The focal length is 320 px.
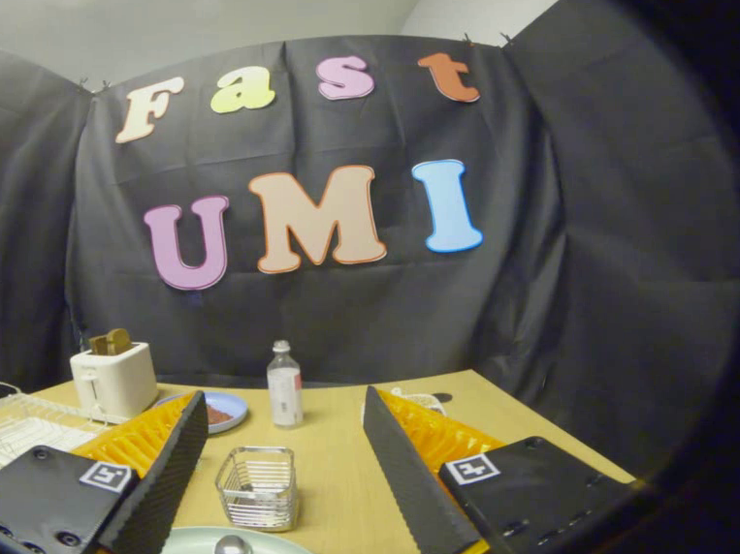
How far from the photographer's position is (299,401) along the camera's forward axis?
0.52 metres

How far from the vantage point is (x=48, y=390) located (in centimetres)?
45.6

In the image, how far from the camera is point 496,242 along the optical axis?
0.83m

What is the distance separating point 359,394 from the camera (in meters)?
0.67

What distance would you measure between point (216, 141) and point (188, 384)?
2.943 ft

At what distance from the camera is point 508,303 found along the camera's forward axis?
832 mm

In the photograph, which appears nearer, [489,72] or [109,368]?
[109,368]

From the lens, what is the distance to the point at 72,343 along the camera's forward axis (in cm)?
68.2

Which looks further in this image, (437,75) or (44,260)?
(437,75)

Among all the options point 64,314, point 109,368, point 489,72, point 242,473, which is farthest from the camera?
point 489,72

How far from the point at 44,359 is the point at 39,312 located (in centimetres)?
17.7

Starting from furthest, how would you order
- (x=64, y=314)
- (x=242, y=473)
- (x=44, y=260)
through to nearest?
(x=64, y=314)
(x=44, y=260)
(x=242, y=473)

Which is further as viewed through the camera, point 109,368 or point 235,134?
point 235,134

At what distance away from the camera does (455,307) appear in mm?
824

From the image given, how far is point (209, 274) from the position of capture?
821mm

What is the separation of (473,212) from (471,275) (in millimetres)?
203

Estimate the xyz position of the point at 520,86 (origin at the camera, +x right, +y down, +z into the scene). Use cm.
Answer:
(60.9, -75.5, 84.8)

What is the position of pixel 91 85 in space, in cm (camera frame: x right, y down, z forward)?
(-115.6, -102.2, 73.4)

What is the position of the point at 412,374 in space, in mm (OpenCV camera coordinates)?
(125, 295, 815)

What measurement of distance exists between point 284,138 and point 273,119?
98 mm

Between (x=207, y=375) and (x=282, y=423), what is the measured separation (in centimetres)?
48.7

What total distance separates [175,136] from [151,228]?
37.7 centimetres

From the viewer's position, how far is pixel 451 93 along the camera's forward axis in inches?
35.49
